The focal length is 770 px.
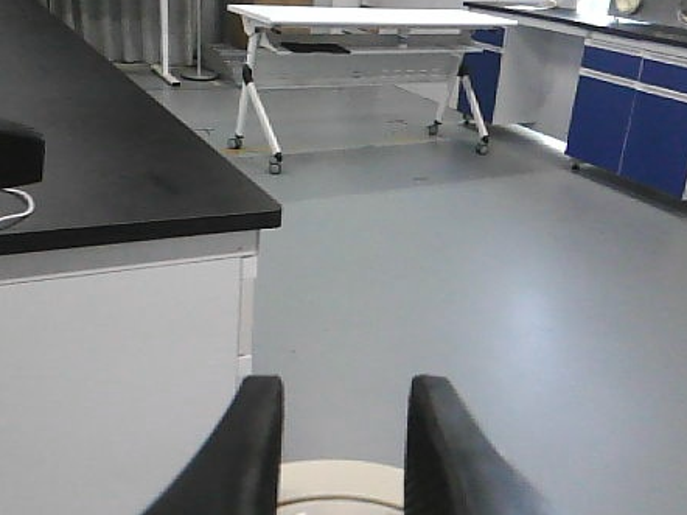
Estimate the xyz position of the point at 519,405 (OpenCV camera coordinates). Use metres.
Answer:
(0.470, 0.394, 2.056)

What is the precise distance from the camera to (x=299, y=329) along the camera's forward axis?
2364 mm

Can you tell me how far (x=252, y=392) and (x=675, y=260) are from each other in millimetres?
3254

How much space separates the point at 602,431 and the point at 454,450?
202.6 centimetres

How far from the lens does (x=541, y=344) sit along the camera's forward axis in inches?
93.27

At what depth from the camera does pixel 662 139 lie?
3.607 meters

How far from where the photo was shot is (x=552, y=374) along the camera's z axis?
87.34 inches

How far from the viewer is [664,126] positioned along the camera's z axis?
3.588 meters

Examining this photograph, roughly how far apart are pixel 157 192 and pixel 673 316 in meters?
2.105

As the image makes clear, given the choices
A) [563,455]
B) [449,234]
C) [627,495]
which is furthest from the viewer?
[449,234]

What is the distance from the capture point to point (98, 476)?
3.451 ft

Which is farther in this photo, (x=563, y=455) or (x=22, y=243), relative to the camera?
(x=563, y=455)

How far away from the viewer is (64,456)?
1.017 metres

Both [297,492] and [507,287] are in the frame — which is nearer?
[297,492]

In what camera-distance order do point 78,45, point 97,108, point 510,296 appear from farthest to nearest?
1. point 510,296
2. point 78,45
3. point 97,108

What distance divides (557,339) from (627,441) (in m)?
0.512

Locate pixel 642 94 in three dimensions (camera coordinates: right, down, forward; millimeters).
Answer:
(1434, -785, 3679)

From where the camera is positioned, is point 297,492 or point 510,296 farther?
point 510,296

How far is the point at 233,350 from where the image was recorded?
1072 mm

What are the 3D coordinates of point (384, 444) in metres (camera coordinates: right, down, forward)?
(0.099, 0.452, 1.864)

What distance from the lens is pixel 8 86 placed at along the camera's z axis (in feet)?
5.077

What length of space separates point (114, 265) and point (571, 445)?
1.358 metres

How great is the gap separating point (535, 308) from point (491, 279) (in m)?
0.249
